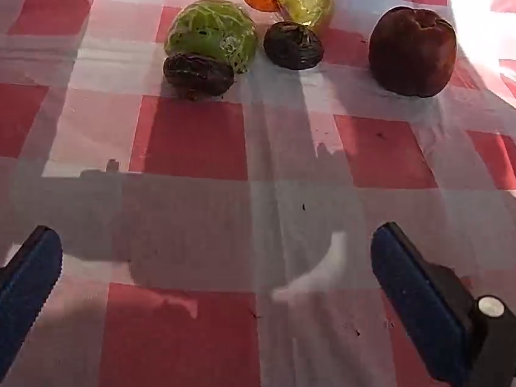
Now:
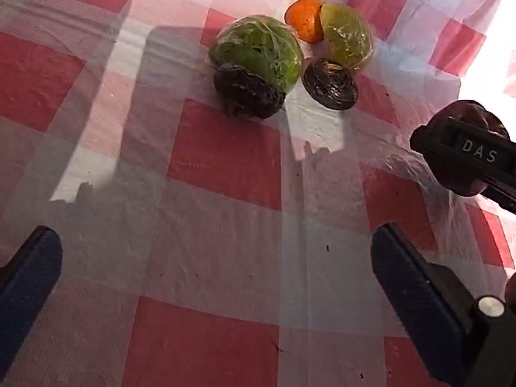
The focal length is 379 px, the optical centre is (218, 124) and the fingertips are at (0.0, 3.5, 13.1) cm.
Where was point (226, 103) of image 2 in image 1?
[180, 91]
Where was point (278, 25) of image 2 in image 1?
[222, 4]
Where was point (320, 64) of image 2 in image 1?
[276, 29]
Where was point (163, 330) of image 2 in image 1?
[135, 312]
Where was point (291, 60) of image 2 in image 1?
[240, 34]
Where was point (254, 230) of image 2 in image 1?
[220, 204]
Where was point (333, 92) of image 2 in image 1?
[294, 53]
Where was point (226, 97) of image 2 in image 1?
[177, 84]
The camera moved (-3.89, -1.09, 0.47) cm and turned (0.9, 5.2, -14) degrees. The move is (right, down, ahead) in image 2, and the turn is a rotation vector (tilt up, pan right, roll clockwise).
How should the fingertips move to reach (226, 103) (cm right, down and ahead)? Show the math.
In image 1: (180, 91)
Lens distortion: small
Without the rotation = (180, 91) rotated by (-0.9, -5.2, 14) degrees = (154, 84)
Disparity in x = 154 − 226 = -72 px
Pixels from centre = 154 − 218 = -64 px
Depth = (focal length × move right − pixels from centre × move ahead) / disparity = (379 × (-3.89) − (-64) × 0.47) / (-72) = (-1474.31 − (-30.08)) / (-72) = -1444.23 / (-72) = 20.1 cm
Right of the camera = (x − centre x) × depth / focal length = (226 − 218) × 20.1 / 379 = 0.4 cm
Down from the camera = (y − centre y) × depth / focal length = (103 − 124) × 20.1 / 379 = -1.1 cm
From the fingertips = (right, down, depth) − fingertips = (0.4, -1.1, 20.1) − (0.0, 3.5, 13.1) = (0.4, -4.6, 7.0) cm
Between the fingers? no
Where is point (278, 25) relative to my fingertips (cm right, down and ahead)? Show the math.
In image 1: (222, 4)
Lens distortion: small
Without the rotation = (222, 4) rotated by (-0.9, -5.2, 14) degrees = (216, 11)
Disparity in x = 216 − 278 = -62 px
Pixels from centre = 216 − 218 = -2 px
Depth = (focal length × move right − pixels from centre × move ahead) / disparity = (379 × (-3.89) − (-2) × 0.47) / (-62) = (-1474.31 − (-0.94)) / (-62) = -1473.37 / (-62) = 23.8 cm
Right of the camera ≈ 3.9 cm
Down from the camera ≈ -6.4 cm
From the fingertips = (right, down, depth) − fingertips = (3.9, -6.4, 23.8) − (0.0, 3.5, 13.1) = (3.9, -9.9, 10.7) cm
Between the fingers? no
